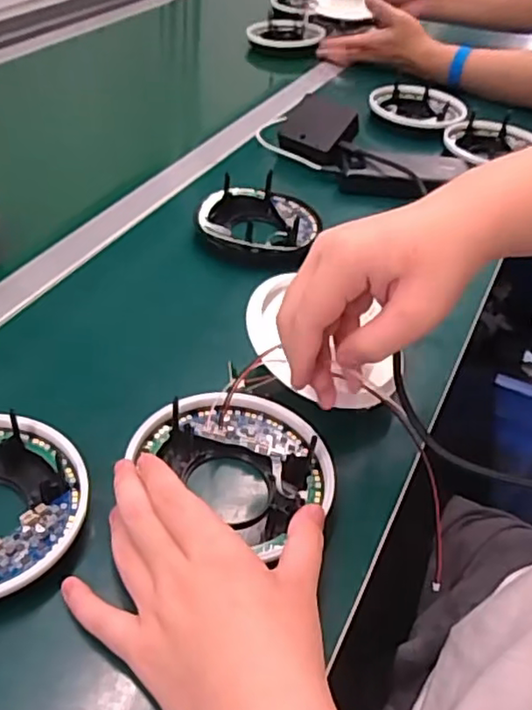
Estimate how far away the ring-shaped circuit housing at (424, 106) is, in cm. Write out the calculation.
Edges: (368, 99), (468, 115)
Actual size ≈ 14.4 cm
Apparent size = √((468 - 368)² + (115 - 99)²) = 101 px
Focal length ≈ 630 px
Depth = focal length × actual size / apparent size = 630 × 14.4 / 101 = 89.8 cm
